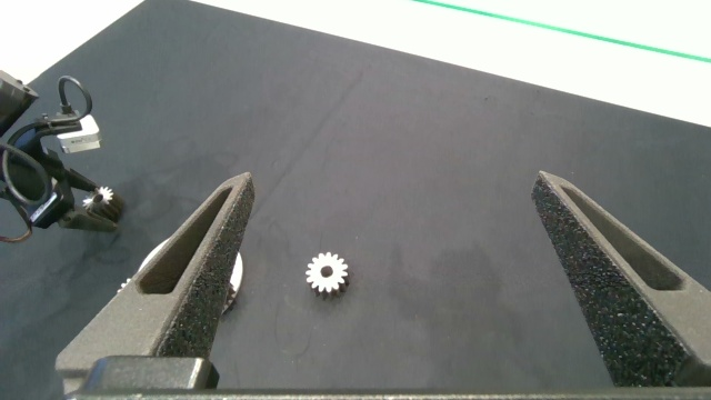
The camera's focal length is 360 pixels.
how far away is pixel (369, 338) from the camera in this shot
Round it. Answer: 42 centimetres
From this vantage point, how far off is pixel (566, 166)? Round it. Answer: 55 centimetres
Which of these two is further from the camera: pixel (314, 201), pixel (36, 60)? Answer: pixel (36, 60)
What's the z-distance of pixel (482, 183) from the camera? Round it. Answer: 54 centimetres
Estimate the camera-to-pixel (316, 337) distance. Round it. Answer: 43 centimetres
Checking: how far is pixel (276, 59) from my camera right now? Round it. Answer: 72 centimetres
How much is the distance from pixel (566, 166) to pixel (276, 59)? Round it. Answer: 56 centimetres
